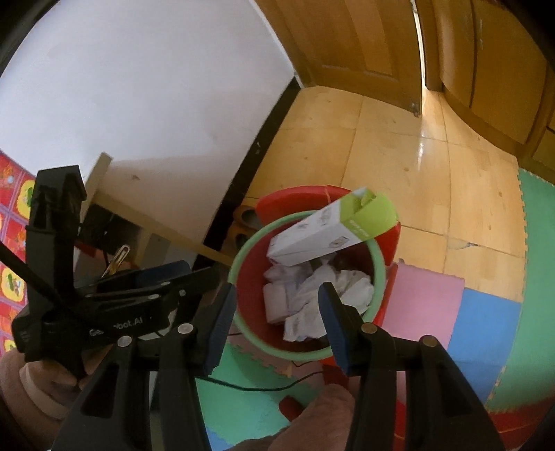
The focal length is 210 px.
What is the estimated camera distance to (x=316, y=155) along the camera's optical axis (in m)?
1.034

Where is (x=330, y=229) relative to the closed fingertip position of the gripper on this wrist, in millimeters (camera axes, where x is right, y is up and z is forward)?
(69, 41, 153)

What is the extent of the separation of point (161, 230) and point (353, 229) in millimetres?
372

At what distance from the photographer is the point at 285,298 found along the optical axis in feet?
1.273

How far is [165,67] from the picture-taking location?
55.8 cm

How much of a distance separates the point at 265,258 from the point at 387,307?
19.79 inches

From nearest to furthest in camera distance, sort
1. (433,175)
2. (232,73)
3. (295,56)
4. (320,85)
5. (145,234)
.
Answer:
(145,234)
(433,175)
(232,73)
(295,56)
(320,85)

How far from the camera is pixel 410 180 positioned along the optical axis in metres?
0.767

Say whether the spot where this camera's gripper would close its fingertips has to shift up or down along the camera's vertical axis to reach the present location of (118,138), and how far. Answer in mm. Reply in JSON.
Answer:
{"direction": "up", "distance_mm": 356}

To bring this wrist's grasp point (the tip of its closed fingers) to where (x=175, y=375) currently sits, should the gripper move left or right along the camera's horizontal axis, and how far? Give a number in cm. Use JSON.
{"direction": "left", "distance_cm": 3.4}

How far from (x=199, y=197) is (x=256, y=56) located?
875 millimetres

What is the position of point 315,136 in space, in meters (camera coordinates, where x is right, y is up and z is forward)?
(0.209, 0.529, 1.084)

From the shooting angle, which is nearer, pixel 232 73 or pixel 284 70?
pixel 232 73

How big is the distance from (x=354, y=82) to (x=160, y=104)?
1080mm

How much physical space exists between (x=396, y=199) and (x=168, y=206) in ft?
3.047

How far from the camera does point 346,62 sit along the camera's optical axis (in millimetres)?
897

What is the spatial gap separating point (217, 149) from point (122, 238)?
650mm

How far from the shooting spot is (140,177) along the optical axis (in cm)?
65.0

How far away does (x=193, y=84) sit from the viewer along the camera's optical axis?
0.695 metres

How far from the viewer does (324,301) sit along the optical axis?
0.106 meters

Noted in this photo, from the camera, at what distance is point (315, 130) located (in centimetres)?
110.1

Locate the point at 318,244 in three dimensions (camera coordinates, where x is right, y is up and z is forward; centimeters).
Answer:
(6.1, -1.8, 31.8)

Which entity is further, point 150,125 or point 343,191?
point 150,125

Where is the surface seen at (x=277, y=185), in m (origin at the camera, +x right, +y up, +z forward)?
(-0.003, 0.240, 1.066)

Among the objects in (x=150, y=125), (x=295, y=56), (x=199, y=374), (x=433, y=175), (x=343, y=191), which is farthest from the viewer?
(x=295, y=56)

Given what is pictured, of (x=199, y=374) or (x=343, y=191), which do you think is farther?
(x=343, y=191)

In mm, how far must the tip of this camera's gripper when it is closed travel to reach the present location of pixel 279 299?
279
